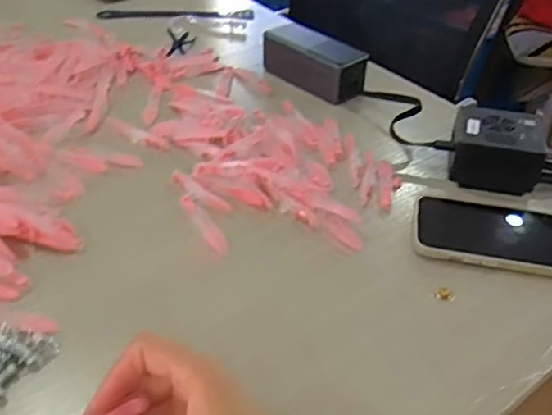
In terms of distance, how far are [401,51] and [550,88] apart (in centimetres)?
45.3

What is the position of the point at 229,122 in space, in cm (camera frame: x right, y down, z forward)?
(-4.7, -8.7, 60.3)

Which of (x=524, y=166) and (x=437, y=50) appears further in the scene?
(x=437, y=50)

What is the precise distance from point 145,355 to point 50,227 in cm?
22.6

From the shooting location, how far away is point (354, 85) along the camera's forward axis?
25.76 inches

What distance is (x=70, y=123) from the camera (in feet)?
1.981

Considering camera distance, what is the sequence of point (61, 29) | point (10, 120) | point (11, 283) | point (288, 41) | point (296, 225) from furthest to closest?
1. point (61, 29)
2. point (288, 41)
3. point (10, 120)
4. point (296, 225)
5. point (11, 283)

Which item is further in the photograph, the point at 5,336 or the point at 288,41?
the point at 288,41

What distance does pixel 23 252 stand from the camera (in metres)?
0.475

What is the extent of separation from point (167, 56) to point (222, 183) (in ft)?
0.889

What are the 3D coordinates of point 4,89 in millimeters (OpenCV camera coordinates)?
(-291, -126, 629)

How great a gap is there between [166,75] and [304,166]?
237mm

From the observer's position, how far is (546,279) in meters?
0.450

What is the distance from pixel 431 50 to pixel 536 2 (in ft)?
0.999

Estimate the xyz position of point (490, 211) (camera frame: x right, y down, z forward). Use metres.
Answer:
(0.186, 0.003, 0.510)

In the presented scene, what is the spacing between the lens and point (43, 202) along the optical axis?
19.94 inches

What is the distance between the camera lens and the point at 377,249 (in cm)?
47.5

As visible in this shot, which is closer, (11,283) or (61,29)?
(11,283)

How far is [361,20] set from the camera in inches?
67.91

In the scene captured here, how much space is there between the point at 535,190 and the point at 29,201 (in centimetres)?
44.8

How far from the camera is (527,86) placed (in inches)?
69.13

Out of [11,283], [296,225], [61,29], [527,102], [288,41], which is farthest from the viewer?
[527,102]

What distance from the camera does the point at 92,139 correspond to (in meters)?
0.613
